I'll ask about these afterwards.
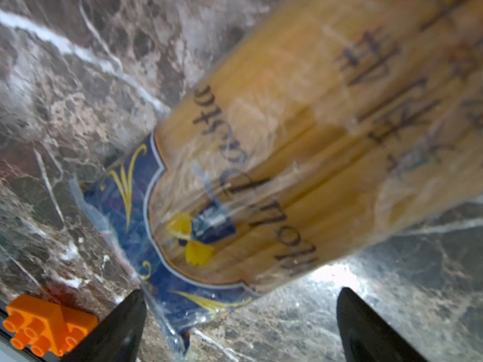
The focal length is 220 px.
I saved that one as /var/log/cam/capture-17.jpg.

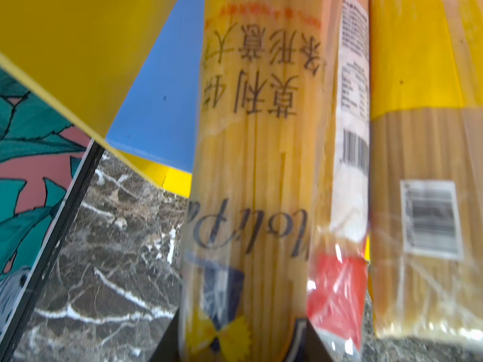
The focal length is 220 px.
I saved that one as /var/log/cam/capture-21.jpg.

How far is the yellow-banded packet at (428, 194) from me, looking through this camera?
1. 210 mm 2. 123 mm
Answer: 2
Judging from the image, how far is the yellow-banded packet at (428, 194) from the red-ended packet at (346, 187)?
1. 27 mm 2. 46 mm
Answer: 2
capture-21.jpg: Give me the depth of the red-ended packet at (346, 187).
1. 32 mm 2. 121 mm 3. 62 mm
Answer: 2
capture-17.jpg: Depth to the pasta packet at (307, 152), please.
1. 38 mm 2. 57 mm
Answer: 2
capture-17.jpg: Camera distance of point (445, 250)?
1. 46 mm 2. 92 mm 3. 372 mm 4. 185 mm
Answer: 2
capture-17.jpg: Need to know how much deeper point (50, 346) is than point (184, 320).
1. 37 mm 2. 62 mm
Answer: 2
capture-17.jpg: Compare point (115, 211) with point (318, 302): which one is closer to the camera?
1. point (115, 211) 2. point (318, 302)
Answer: 1
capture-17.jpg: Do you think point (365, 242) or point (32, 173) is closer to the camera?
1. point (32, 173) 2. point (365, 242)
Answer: 2
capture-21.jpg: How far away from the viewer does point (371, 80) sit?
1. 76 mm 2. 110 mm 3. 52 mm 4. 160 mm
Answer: 4
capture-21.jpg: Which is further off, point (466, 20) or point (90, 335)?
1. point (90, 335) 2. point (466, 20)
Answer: 1
